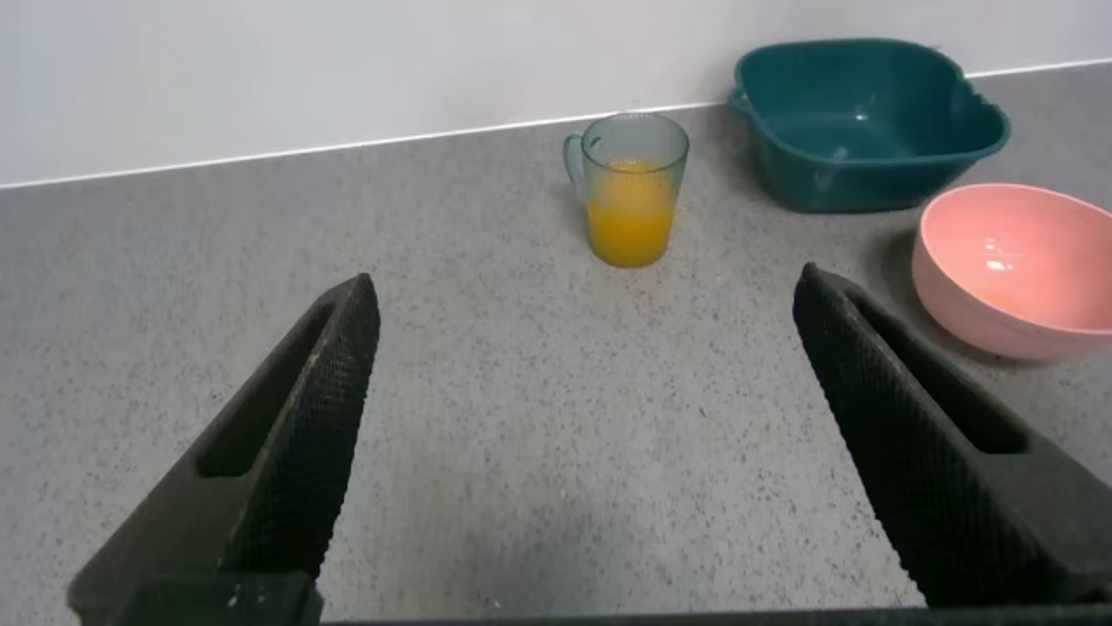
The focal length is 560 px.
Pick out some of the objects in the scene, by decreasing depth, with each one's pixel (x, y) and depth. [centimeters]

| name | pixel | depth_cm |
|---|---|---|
| teal plastic basin | [834, 126] | 60.1 |
| glass mug | [607, 233] | 47.6 |
| orange juice | [631, 216] | 44.8 |
| pink bowl | [1010, 270] | 43.4 |

